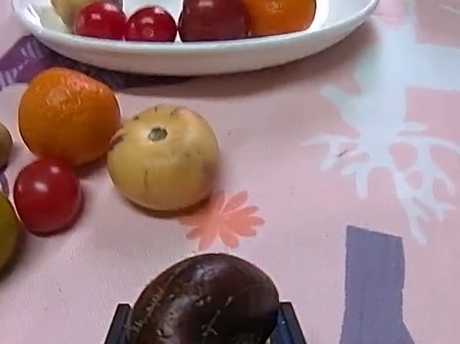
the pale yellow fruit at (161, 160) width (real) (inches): 1.7
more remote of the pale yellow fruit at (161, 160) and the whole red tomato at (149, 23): whole red tomato
